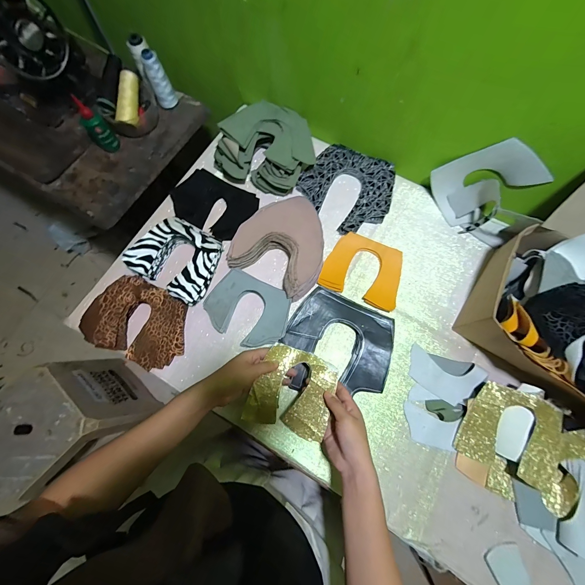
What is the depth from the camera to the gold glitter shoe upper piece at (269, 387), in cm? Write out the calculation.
Edge pixels: (249, 390), (329, 416)
Actual span across the view ≈ 13.3 cm
Span in pixels = √((329 − 249)² + (416 − 390)²) = 84 px
Focal length ≈ 280 px
Depth = focal length × actual span ÷ span in pixels = 280 × 13.3 ÷ 84 = 44.3 cm
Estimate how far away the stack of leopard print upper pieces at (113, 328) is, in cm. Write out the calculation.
Edge pixels: (90, 305), (184, 351)
Actual span across the view ≈ 19.6 cm
Span in pixels = √((184 − 90)² + (351 − 305)²) = 105 px
Depth = focal length × actual span ÷ span in pixels = 280 × 19.6 ÷ 105 = 52.3 cm
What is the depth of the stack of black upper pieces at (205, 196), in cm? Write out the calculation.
Edge pixels: (178, 185), (244, 222)
Actual span across the view ≈ 16.0 cm
Span in pixels = √((244 − 178)² + (222 − 185)²) = 76 px
Depth = focal length × actual span ÷ span in pixels = 280 × 16.0 ÷ 76 = 58.9 cm
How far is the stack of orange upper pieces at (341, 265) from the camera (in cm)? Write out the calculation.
Edge pixels: (324, 260), (398, 289)
Actual span across the view ≈ 15.4 cm
Span in pixels = √((398 − 324)² + (289 − 260)²) = 79 px
Depth = focal length × actual span ÷ span in pixels = 280 × 15.4 ÷ 79 = 54.6 cm
